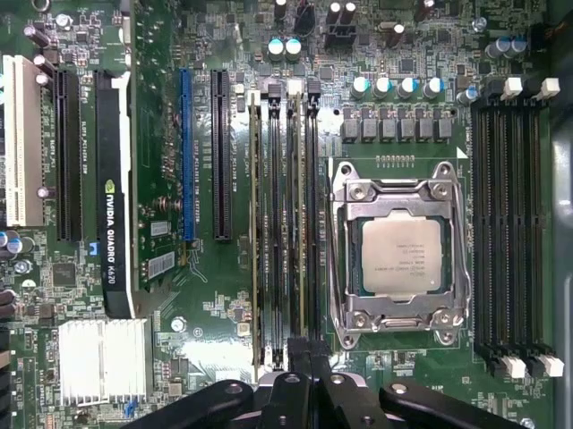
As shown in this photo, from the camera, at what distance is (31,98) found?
0.181m

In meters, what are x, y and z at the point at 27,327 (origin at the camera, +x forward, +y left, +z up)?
(0.190, 0.140, -0.059)

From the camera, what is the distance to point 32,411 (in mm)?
190

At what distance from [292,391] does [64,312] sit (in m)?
0.151

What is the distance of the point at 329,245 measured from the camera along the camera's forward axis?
0.194m

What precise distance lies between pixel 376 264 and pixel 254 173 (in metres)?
0.081

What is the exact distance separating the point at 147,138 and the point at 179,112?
0.051m

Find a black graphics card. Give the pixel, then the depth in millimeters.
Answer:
(116, 178), 123 millimeters

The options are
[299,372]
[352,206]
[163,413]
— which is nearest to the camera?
[163,413]

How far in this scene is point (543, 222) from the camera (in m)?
0.199

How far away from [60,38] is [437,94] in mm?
207

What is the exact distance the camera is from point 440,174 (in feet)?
0.646

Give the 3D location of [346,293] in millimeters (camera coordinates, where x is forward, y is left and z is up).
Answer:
(191, -33, -40)

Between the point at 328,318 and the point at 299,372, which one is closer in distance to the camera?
the point at 299,372

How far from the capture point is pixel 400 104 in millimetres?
197

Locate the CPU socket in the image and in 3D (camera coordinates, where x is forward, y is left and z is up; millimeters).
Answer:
[399,254], at (190, -61, -19)

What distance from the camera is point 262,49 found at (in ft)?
0.637

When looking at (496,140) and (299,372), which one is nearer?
(299,372)

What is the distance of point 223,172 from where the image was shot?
19.0cm
